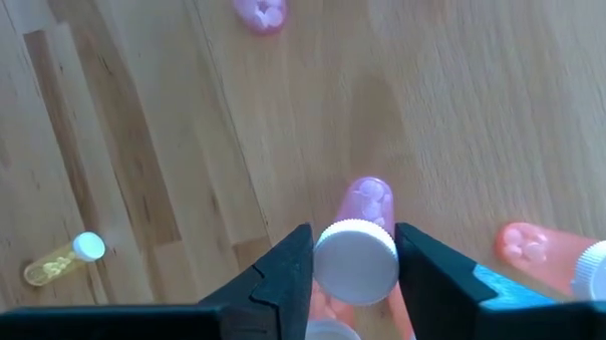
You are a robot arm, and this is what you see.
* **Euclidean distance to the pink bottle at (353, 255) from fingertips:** 0.013 metres
